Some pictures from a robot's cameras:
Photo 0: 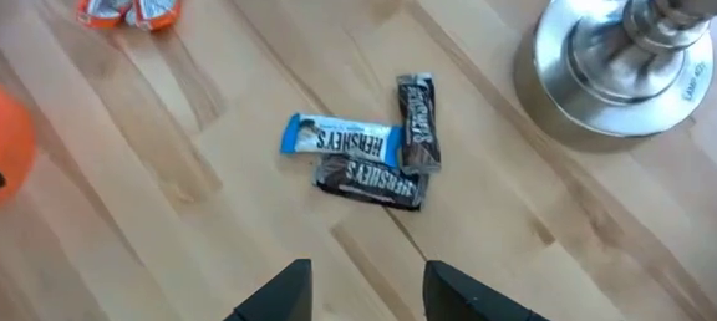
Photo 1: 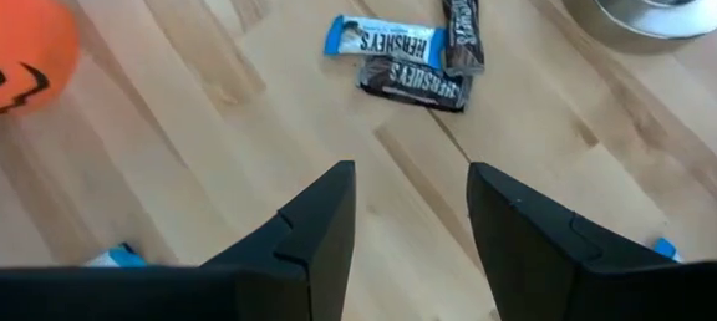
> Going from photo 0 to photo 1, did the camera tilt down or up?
Down.
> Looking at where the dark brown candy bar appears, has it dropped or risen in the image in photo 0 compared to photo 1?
Dropped.
